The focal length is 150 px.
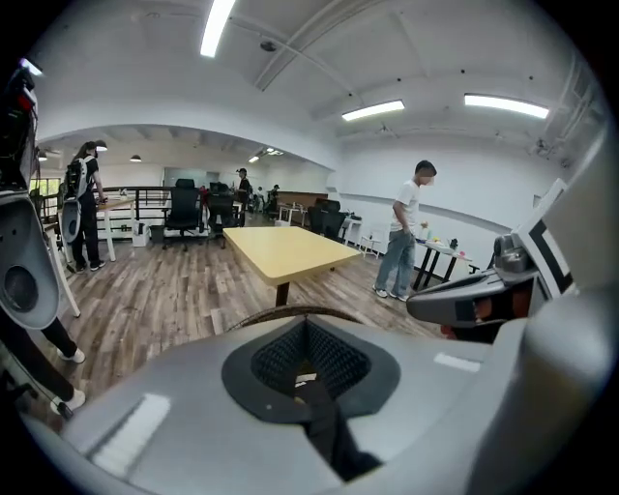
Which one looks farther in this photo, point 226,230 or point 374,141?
point 374,141

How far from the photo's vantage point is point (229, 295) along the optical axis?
52.24 inches

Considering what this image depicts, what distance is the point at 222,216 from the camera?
7.219ft

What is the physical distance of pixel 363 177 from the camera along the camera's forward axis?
3843 mm

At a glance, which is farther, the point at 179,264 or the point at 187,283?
the point at 179,264

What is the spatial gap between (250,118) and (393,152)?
11.509 ft

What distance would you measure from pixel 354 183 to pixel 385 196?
107.4 centimetres

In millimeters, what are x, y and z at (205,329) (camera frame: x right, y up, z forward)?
(-770, -642, 887)

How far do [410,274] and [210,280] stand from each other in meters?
2.447

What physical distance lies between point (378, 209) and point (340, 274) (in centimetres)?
251.1

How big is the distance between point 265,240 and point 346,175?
4383 millimetres

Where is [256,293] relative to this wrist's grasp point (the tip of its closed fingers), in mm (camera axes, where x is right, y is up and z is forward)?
(-533, -456, 1338)

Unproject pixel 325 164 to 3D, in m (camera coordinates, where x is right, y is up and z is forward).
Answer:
(0.564, 2.416, 4.023)

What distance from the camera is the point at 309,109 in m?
2.991

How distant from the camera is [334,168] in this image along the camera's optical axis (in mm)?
4292

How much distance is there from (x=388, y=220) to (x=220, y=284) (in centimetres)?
392.9

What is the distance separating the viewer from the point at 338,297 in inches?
64.92

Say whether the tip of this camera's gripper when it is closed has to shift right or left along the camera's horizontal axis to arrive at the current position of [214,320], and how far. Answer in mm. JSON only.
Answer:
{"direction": "left", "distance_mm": 760}

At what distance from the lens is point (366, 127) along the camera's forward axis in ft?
10.192

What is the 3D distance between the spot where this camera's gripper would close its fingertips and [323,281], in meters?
1.908

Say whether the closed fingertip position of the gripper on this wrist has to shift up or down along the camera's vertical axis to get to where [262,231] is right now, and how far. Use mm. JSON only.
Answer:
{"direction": "up", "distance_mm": 143}

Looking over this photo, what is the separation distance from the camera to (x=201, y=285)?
4.392ft

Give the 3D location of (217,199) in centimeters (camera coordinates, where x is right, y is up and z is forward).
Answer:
(-139.7, 71.4, 201.5)

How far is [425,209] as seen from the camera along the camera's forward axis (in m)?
2.809

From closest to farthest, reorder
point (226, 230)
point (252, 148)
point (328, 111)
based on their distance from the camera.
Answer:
1. point (226, 230)
2. point (328, 111)
3. point (252, 148)

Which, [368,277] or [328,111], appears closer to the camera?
[368,277]

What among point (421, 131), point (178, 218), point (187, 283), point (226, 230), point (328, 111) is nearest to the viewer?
point (226, 230)
